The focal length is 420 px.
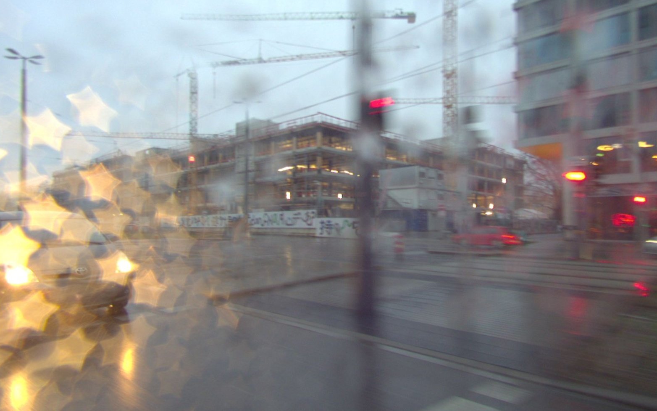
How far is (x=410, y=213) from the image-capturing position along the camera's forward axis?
54645 millimetres

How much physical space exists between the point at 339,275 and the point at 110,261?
471 centimetres

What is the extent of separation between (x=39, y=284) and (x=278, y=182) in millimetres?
64260

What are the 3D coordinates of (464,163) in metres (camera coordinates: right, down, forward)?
(2.73, -0.81, 8.39)

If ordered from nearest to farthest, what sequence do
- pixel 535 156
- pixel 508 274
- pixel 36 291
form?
1. pixel 36 291
2. pixel 508 274
3. pixel 535 156

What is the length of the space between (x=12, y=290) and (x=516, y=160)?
15.3 m

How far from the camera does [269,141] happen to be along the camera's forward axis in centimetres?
7255

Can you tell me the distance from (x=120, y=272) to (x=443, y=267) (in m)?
8.12

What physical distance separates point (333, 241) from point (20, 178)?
27.5 metres

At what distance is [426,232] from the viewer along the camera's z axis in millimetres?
55336

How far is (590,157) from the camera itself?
565 inches

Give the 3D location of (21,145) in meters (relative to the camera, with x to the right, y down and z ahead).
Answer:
(-20.46, -3.89, 27.89)

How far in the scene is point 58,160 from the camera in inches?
1158

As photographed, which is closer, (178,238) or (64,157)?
(64,157)

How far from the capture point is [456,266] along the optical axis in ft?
39.3

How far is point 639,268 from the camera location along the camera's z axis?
37.1 ft

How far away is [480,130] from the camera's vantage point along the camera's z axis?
843 cm

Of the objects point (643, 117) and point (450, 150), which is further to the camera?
point (643, 117)

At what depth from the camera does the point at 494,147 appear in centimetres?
3551

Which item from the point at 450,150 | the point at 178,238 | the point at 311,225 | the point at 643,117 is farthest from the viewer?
the point at 311,225

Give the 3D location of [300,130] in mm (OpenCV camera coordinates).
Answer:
(-4314, -11235, 64846)

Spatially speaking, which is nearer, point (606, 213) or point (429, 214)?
point (606, 213)

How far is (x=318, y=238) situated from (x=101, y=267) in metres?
39.1
